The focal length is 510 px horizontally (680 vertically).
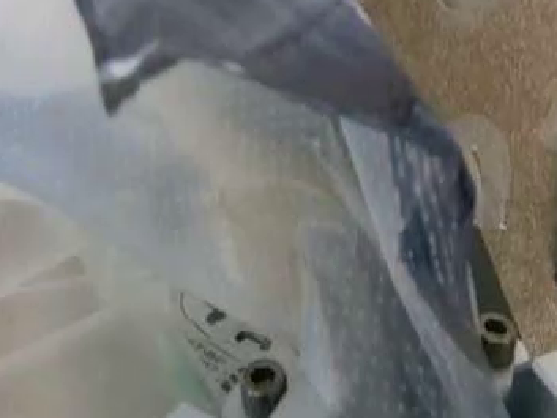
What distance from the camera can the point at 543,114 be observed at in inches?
15.43

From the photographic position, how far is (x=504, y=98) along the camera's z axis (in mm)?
409

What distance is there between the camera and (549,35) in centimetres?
39.7

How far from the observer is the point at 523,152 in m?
0.40

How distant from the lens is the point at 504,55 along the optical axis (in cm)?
41.3

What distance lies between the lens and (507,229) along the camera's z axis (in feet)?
1.29

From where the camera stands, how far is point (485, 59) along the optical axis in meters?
0.42
